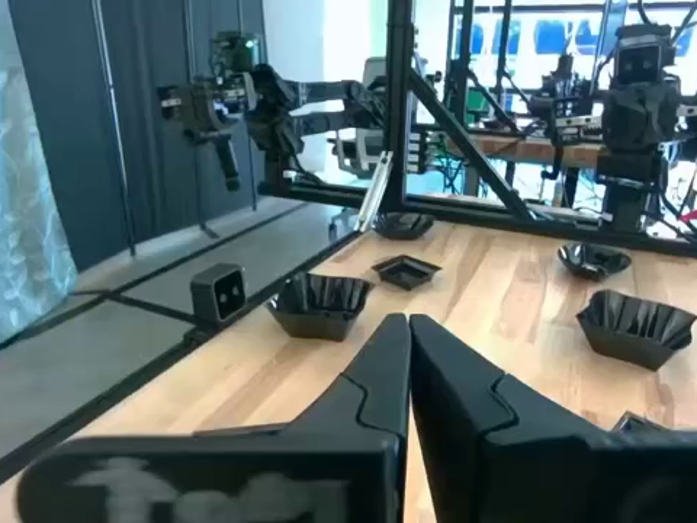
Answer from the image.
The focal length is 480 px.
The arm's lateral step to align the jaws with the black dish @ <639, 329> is 23.2cm to the right.
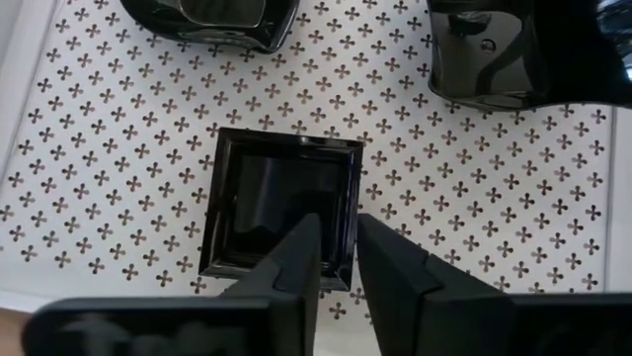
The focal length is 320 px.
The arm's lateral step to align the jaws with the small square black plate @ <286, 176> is 2.3cm to the left.
